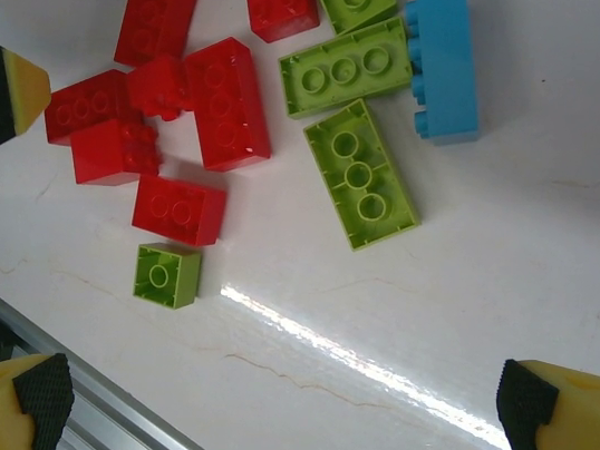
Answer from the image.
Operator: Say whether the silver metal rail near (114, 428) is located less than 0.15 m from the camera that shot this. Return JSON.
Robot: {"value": false}
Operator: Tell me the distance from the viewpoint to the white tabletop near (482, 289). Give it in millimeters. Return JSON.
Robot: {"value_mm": 205}
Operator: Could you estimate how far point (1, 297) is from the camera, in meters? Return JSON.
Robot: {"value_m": 0.33}
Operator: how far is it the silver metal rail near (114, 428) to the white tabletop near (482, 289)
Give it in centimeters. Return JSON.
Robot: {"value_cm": 25}
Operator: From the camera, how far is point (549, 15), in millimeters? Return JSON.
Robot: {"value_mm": 191}
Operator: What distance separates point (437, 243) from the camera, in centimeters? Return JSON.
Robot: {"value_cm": 21}
